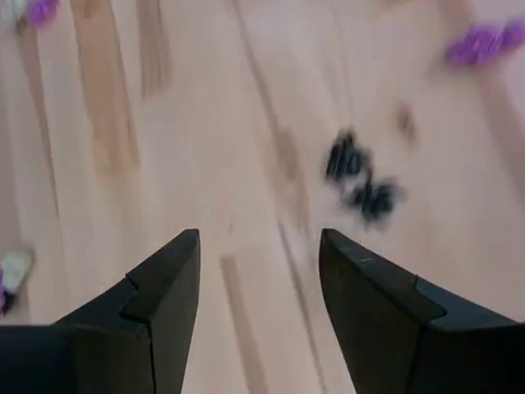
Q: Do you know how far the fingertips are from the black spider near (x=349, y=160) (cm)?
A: Around 11.4 cm to the black spider near (x=349, y=160).
